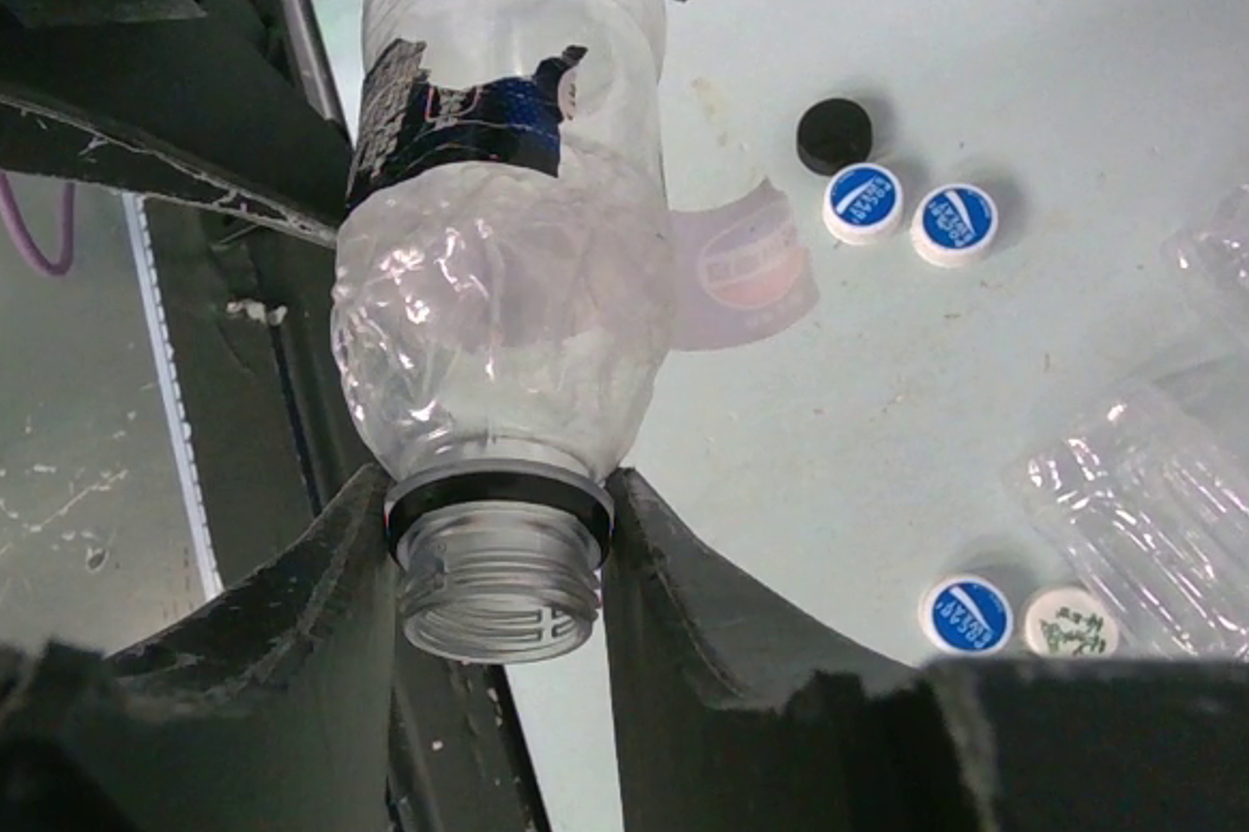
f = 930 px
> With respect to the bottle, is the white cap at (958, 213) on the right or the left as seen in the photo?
right
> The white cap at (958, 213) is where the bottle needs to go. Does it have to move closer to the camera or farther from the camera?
farther
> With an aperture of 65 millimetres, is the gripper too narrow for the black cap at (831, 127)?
no
